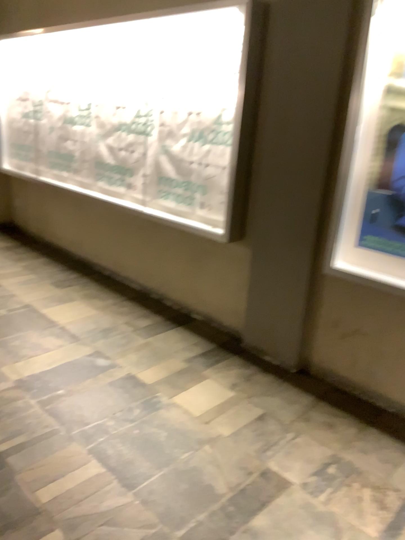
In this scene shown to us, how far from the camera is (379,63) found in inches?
89.2

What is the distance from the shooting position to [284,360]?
2941 millimetres

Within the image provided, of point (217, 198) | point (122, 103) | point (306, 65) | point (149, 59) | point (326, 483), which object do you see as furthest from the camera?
point (122, 103)

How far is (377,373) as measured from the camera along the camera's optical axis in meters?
2.60

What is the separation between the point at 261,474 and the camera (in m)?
2.07

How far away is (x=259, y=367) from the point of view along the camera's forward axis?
3.03 metres

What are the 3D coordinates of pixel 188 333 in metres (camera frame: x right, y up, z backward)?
(-0.11, -0.52, -3.43)

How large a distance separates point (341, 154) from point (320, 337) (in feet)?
3.67

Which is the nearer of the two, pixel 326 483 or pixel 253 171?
pixel 326 483

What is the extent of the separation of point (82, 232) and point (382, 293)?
303cm

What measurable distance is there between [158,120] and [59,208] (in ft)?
5.91

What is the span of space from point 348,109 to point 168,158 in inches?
59.2

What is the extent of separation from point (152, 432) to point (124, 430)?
0.14 meters

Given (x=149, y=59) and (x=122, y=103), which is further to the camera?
(x=122, y=103)

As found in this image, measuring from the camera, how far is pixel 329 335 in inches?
110

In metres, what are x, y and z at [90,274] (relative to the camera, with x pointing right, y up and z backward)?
(-1.10, -0.10, -4.50)

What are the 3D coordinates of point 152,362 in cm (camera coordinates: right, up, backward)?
(-33, -65, -297)

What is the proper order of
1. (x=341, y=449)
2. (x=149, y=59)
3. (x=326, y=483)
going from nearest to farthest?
1. (x=326, y=483)
2. (x=341, y=449)
3. (x=149, y=59)

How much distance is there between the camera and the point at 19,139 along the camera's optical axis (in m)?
4.98

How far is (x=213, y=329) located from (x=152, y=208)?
43.2 inches

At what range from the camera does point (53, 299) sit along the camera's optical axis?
12.6ft

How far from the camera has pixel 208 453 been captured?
218cm

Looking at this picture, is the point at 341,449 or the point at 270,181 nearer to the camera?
the point at 341,449
